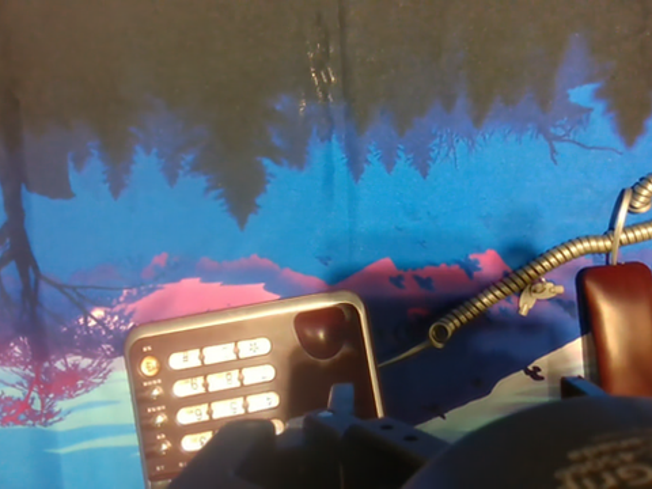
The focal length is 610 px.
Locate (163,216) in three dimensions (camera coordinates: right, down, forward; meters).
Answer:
(-0.114, -0.020, 0.439)

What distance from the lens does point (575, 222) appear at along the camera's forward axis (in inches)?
17.20

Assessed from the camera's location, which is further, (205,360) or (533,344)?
(533,344)

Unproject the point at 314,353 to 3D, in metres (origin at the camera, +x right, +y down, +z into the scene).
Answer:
(-0.008, 0.074, 0.418)

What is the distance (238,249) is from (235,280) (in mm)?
23

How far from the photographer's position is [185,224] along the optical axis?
0.440 meters

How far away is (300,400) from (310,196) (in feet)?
0.463

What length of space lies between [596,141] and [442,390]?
211 mm

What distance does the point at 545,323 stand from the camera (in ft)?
1.468

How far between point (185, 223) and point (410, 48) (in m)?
0.199

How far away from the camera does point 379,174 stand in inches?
17.09

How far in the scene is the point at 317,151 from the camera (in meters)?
0.432

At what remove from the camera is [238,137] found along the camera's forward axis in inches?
16.97

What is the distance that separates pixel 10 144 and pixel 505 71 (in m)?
0.346

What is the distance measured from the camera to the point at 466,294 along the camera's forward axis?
0.445m

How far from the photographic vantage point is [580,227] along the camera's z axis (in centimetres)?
43.7

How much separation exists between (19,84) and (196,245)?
0.159m

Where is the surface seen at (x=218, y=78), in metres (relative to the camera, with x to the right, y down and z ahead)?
(-0.074, -0.114, 0.426)

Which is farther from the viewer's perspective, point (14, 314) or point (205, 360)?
point (14, 314)

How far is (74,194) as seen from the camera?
1.439 feet
